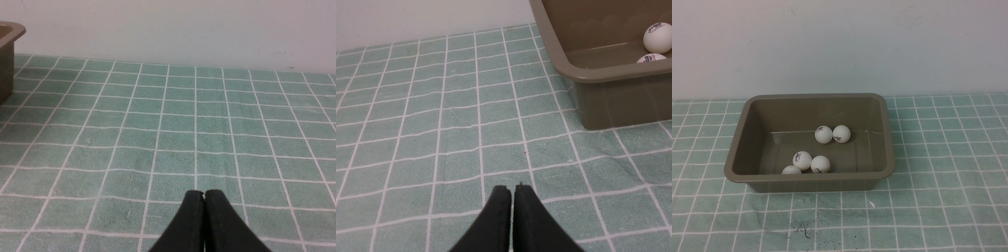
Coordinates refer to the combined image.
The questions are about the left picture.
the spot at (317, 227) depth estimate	12 inches
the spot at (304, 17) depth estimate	21 inches
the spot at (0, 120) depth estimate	17 inches
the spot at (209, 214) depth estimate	4 inches
